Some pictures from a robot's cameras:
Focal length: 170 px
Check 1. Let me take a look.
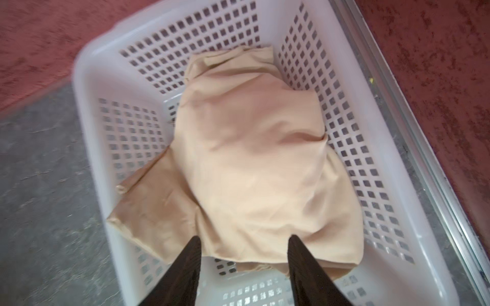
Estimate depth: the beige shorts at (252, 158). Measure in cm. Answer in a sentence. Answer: The beige shorts at (252, 158) sit about 18.0 centimeters away.
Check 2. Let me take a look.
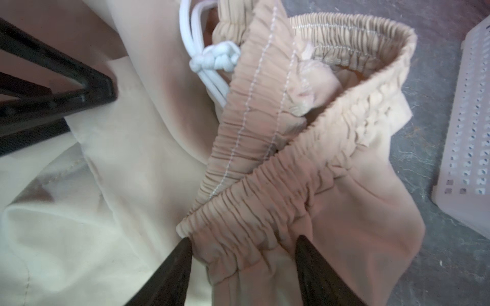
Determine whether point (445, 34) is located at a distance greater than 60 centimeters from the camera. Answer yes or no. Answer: No
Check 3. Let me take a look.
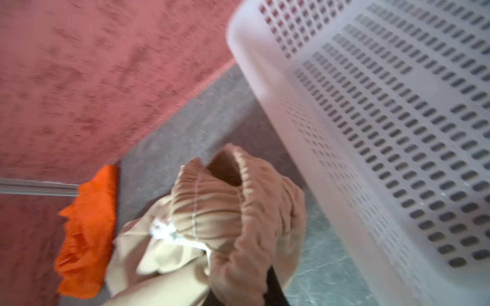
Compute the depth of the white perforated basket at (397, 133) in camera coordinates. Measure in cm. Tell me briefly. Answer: Depth: 17.9 centimeters.
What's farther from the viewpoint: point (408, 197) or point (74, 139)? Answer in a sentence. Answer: Point (74, 139) is further.
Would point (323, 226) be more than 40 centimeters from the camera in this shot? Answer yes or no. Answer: No
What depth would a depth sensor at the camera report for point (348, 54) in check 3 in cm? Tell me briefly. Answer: Close to 22.1 centimeters.
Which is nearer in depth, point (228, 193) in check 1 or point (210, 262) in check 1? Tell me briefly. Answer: Point (228, 193) in check 1, I think.
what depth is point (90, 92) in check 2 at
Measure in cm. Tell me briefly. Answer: About 10.2 centimeters.
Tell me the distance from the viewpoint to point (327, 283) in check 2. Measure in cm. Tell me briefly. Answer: About 6.4 centimeters from the camera.
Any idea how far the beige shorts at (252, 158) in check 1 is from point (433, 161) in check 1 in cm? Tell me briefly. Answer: approx 27.1 centimeters
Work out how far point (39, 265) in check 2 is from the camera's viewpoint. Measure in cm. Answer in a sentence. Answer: I'd estimate 11.2 centimeters.
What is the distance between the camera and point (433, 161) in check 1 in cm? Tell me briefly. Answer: Depth: 24.6 centimeters.
